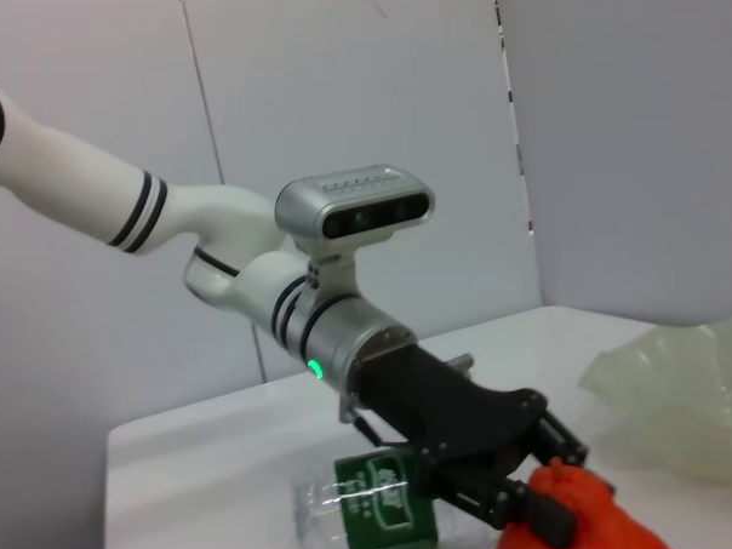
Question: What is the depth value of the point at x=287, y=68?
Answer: 0.88 metres

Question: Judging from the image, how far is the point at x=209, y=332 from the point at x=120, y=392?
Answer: 0.12 metres

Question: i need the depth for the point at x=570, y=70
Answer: 0.87 metres

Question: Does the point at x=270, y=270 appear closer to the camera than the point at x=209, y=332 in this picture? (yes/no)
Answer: yes

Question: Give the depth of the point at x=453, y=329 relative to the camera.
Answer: 0.98 metres

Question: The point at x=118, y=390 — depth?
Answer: 0.85 metres

